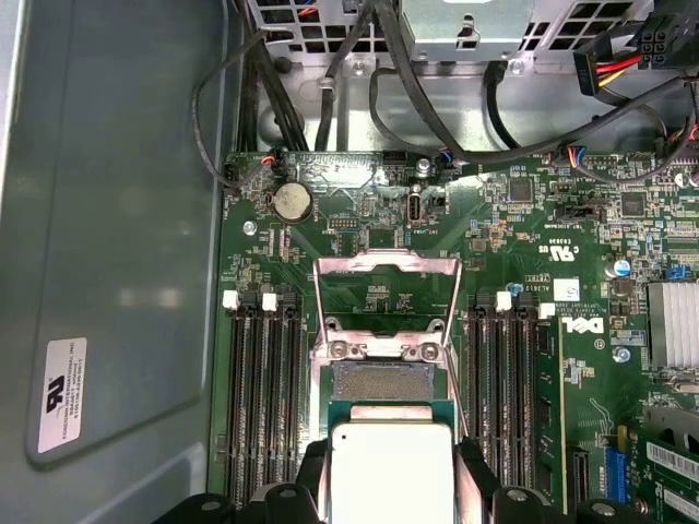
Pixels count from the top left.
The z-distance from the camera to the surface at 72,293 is 125 mm.
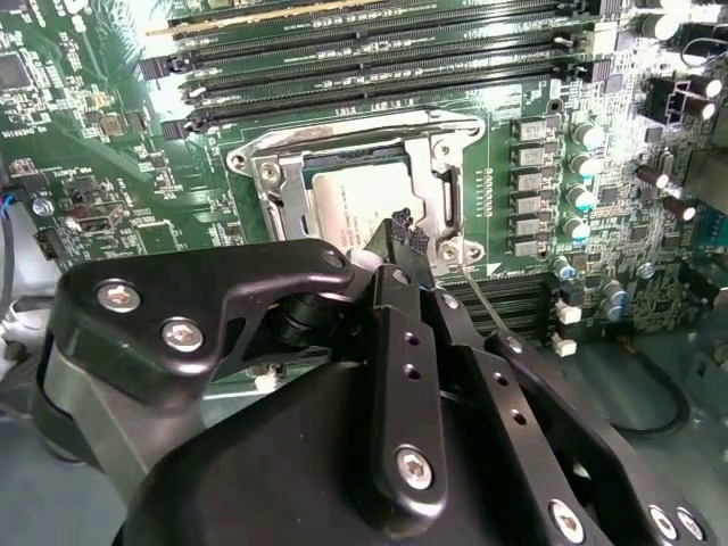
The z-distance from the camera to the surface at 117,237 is 198 mm.
